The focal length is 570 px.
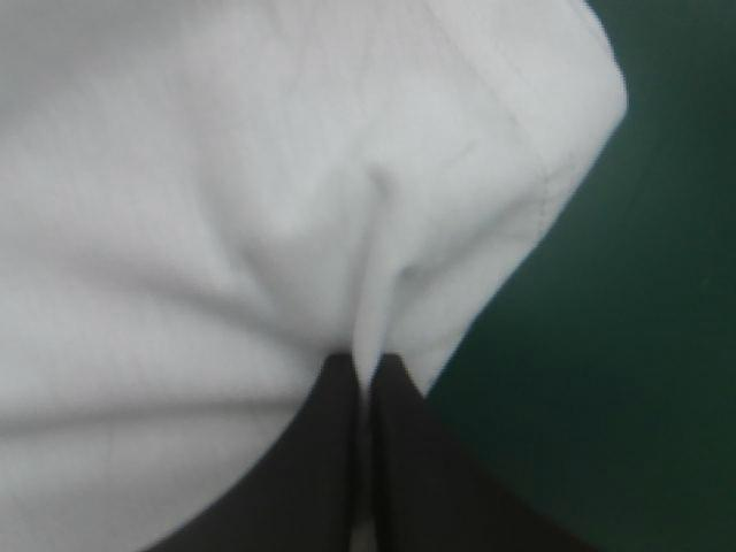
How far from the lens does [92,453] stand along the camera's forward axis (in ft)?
0.395

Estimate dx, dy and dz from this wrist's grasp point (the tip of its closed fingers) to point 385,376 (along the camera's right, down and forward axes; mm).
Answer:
(3, -8, -15)

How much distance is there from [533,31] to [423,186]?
0.130 feet

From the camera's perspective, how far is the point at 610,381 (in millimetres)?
121

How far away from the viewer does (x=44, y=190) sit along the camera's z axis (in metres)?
0.116

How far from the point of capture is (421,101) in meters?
0.119

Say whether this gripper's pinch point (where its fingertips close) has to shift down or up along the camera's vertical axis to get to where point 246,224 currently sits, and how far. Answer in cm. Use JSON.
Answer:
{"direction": "up", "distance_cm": 3.6}

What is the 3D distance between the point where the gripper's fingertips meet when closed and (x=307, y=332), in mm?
19

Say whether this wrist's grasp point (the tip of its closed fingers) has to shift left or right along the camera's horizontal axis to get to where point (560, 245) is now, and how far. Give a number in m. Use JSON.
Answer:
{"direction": "right", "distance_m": 0.040}

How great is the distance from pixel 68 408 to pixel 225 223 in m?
0.050

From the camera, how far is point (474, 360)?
0.122m

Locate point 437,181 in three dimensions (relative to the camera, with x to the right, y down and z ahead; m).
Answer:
(0.015, -0.013, 0.115)

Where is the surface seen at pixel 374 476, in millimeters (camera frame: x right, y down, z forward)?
(2, 42, 105)

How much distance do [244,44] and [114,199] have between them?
0.041m

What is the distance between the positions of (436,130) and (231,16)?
48 millimetres

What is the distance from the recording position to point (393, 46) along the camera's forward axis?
0.390 feet

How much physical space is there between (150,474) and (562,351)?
0.298 feet

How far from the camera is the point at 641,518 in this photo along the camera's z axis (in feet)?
0.414

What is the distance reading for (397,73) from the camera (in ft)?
0.392

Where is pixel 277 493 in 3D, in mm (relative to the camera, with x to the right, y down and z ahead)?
(-10, 30, 70)

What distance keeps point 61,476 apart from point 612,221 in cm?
12.6

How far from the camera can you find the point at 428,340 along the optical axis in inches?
4.77
